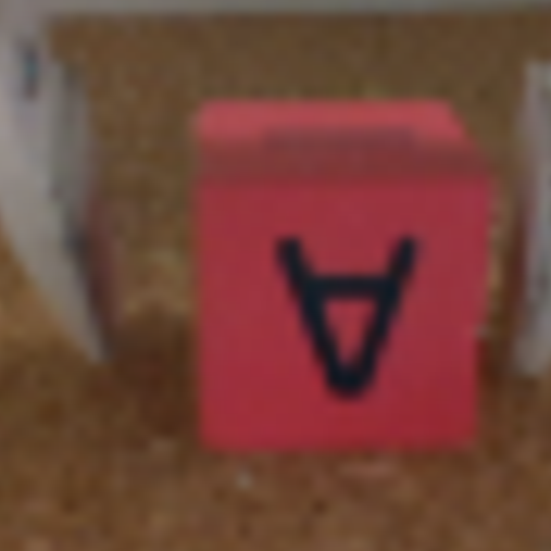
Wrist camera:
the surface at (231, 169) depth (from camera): 15.5 cm.
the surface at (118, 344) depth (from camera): 19.2 cm.
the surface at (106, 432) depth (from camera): 16.9 cm.
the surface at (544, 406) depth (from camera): 17.5 cm.
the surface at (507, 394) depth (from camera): 17.8 cm.
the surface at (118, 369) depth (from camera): 18.6 cm.
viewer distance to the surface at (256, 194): 15.2 cm.
